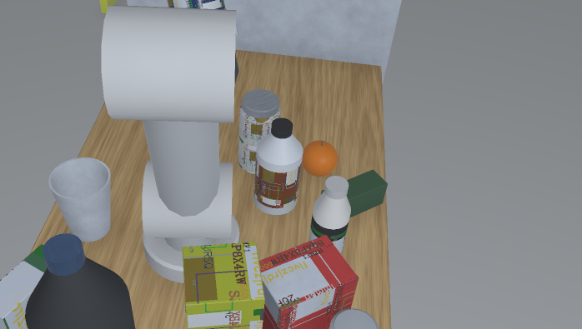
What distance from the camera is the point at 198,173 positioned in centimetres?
68.0

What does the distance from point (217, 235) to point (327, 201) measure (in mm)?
149

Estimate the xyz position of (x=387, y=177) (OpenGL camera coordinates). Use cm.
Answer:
(33.8, -4.7, -217.5)

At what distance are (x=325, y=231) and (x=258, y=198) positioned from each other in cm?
15.6

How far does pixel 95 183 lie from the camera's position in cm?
87.5

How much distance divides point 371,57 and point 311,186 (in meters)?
0.382

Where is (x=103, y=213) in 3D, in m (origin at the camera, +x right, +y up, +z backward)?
(-0.259, -0.068, -0.846)

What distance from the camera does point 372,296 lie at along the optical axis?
845 millimetres

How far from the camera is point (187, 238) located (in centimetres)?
80.9

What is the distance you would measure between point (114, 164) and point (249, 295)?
50.5 centimetres

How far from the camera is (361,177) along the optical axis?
3.113 ft

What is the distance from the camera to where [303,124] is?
1103 mm

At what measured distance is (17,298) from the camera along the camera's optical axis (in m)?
0.577

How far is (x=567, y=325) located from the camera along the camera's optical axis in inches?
70.34

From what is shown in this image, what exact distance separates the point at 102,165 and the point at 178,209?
16.4 centimetres

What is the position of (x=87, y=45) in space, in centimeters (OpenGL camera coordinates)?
(-87.0, 50.9, -262.1)

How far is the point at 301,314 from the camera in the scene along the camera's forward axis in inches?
26.07
